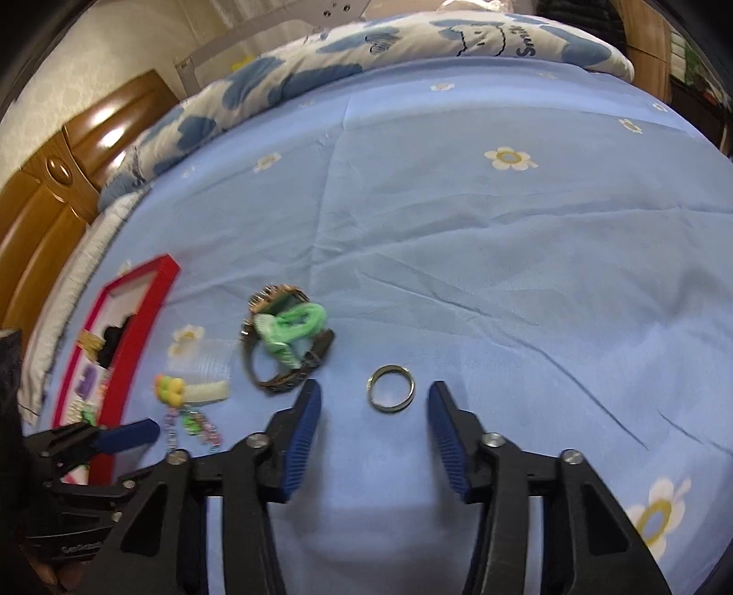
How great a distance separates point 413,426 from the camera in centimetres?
12.3

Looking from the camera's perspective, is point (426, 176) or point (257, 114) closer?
point (426, 176)

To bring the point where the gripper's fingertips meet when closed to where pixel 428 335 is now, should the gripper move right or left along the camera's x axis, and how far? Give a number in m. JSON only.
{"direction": "right", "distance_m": 0.029}

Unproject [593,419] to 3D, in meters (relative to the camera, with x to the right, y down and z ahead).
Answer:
(0.104, 0.049, 0.095)

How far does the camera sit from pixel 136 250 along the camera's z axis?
1.235 ft

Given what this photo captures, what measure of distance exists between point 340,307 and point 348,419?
72 mm

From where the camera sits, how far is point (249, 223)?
27.2 cm

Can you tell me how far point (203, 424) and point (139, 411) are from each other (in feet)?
0.31

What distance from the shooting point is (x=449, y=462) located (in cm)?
8.4

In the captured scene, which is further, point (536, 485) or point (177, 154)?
point (177, 154)

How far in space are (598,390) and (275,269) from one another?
23.3 centimetres

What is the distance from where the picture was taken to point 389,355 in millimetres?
149

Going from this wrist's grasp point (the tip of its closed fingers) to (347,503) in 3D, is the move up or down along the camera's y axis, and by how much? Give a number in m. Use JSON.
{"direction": "down", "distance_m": 0.050}

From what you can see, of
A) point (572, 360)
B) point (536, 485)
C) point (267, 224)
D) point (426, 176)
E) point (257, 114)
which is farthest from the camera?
point (257, 114)

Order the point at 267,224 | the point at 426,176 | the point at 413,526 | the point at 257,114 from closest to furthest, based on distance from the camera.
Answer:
the point at 413,526 < the point at 426,176 < the point at 267,224 < the point at 257,114

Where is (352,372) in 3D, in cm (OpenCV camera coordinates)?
(-1.1, 3.1, 14.9)

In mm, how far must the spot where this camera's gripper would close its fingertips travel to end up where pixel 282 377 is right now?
56

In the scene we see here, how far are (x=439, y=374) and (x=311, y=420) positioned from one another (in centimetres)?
6.5

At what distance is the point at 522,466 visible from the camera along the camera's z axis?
6.3 cm

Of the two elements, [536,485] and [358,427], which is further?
[358,427]

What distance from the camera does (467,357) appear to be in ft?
0.44

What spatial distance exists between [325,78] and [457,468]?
32.91 inches

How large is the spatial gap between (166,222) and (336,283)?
423 millimetres

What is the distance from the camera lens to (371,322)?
0.538 ft

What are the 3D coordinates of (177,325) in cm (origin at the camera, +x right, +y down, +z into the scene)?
(-18.4, 1.1, 21.9)

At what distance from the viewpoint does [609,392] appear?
0.10m

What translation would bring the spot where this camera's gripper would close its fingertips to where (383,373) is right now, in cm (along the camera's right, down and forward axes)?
(0.4, -0.6, 1.4)
